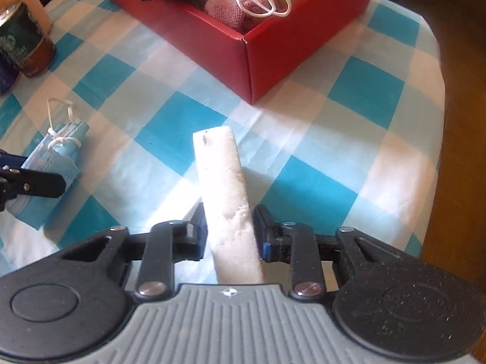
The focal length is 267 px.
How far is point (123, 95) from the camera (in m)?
0.220
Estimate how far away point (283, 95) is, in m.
0.197
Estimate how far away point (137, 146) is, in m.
0.197
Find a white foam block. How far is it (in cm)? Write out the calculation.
Position in the image: (224, 193)
Opposite edges: (205, 211), (249, 203)
Size in the image = sqrt((249 - 205)^2 + (211 - 203)^2) = 45 px
True size ≈ 1.8 cm
Depth = focal length * true size / size in the image = 267 * 1.8 / 45 = 10.7 cm
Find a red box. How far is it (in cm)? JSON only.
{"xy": [263, 58], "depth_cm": 16.1}
